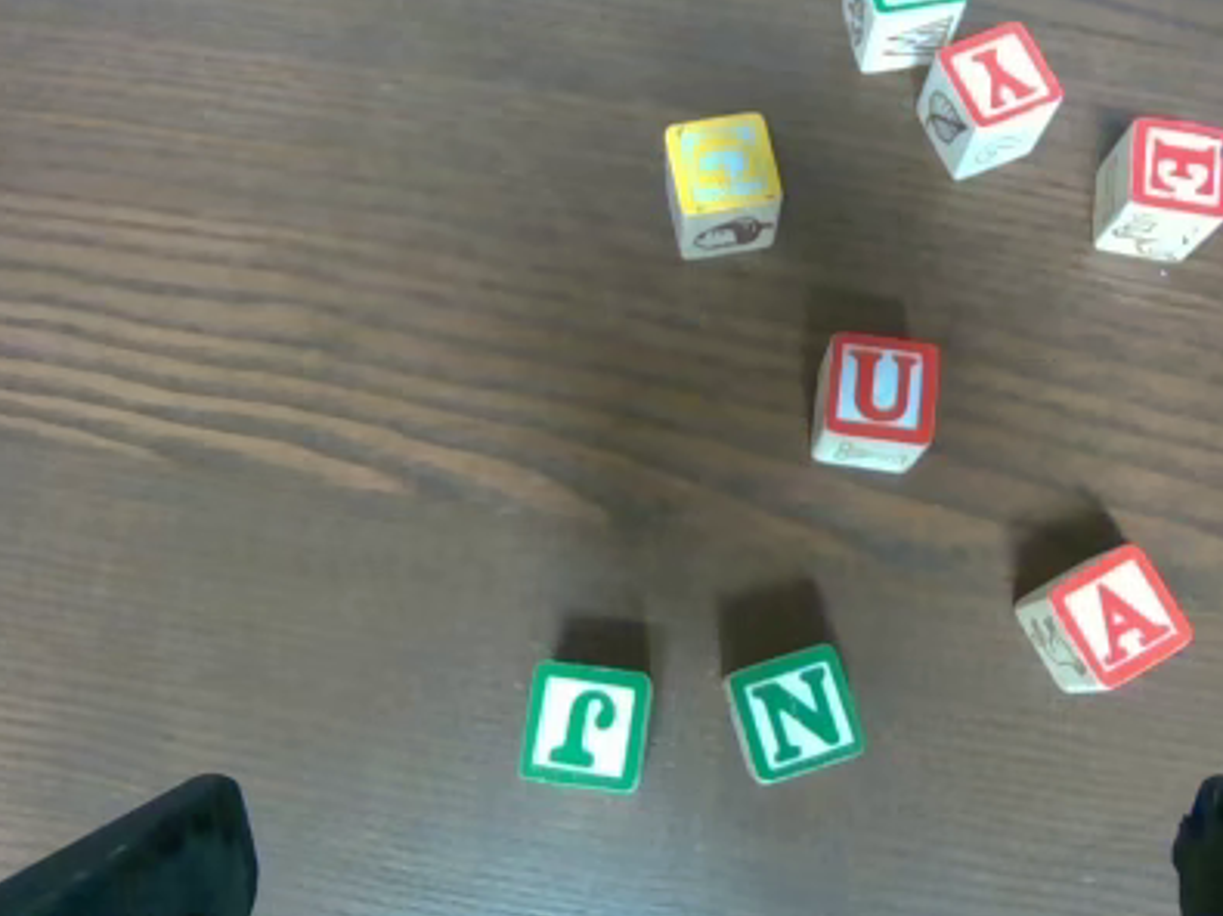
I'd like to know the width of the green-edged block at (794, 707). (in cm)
3.1 centimetres

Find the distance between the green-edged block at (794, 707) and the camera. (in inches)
10.1 inches

